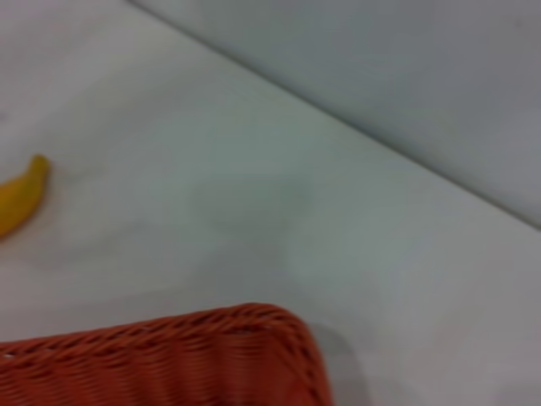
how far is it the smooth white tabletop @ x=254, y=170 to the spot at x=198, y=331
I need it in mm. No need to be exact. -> Approx. 225mm
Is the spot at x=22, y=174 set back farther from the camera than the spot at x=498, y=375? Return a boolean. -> True
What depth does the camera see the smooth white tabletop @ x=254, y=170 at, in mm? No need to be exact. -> Approx. 524mm
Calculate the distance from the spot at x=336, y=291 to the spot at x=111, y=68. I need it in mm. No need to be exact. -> Approx. 399mm
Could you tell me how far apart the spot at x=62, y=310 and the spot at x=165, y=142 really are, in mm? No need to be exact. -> Approx. 203mm
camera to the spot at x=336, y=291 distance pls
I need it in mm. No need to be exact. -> Approx. 438mm
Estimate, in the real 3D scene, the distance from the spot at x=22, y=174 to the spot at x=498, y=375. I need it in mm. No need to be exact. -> Approx. 473mm
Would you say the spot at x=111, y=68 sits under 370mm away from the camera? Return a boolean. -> False
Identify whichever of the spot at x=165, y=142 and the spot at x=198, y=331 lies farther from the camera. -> The spot at x=165, y=142
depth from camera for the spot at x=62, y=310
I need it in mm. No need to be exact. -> Approx. 441mm
